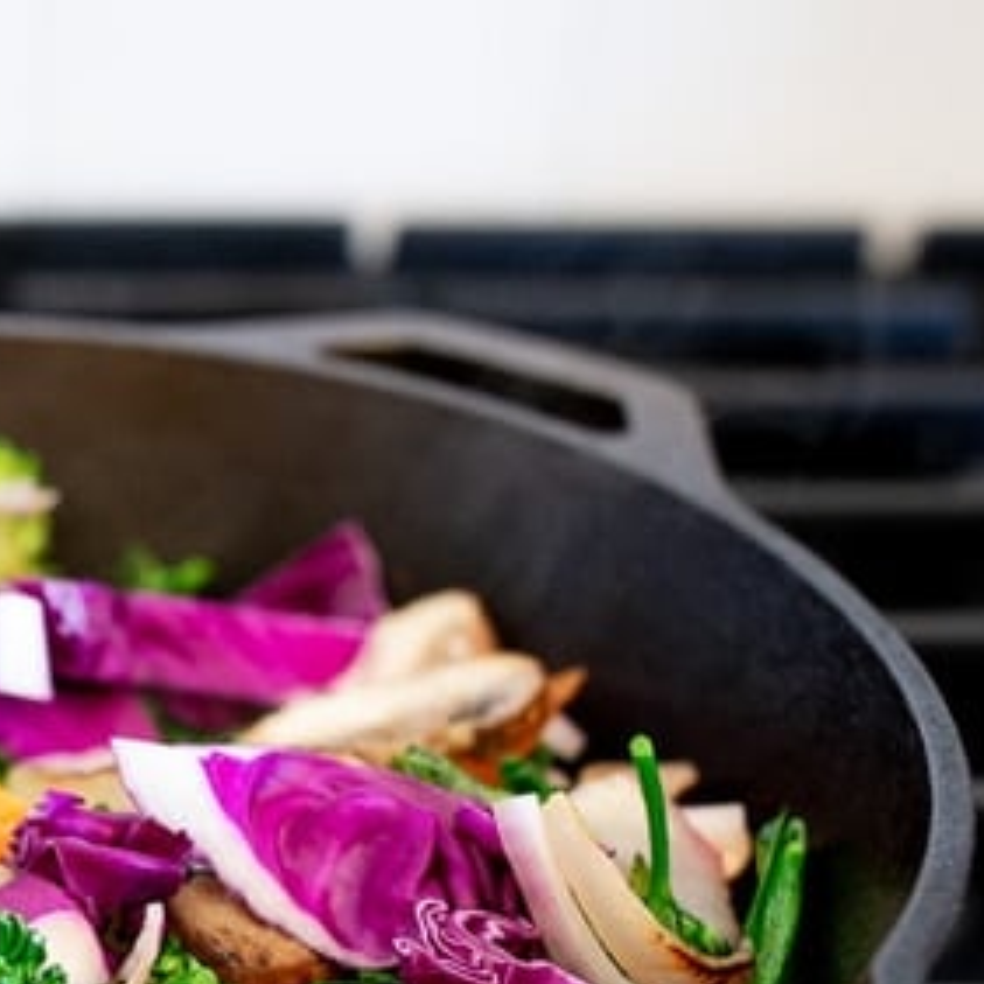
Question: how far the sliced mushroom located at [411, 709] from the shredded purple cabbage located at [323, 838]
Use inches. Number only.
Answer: 2.2

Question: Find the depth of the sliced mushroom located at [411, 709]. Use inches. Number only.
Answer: 23.9

